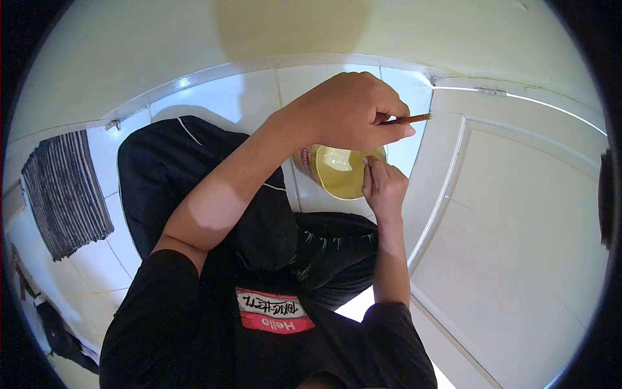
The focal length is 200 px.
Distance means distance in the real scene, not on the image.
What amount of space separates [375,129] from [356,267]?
37.7 centimetres

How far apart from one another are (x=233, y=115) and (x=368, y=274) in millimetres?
505

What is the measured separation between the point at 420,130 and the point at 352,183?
36.3cm

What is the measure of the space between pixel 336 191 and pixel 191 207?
13.25 inches

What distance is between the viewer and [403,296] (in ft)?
1.24

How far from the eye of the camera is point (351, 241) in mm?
461

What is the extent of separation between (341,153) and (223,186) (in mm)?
318

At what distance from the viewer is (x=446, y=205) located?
493 mm

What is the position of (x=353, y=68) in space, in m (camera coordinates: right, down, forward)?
(0.119, -0.341, 0.432)

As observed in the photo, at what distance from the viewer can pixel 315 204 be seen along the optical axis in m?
0.50

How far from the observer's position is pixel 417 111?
0.56 meters

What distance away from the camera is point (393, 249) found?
0.37 m

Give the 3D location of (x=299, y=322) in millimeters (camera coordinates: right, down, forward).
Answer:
(-14, 194, 271)

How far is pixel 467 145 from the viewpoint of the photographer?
43.6 cm

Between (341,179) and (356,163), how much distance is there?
0.06 metres

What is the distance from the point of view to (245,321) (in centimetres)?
22.0

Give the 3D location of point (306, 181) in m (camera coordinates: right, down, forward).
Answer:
(-0.006, -0.045, 0.506)

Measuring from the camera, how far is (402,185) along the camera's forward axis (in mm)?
322
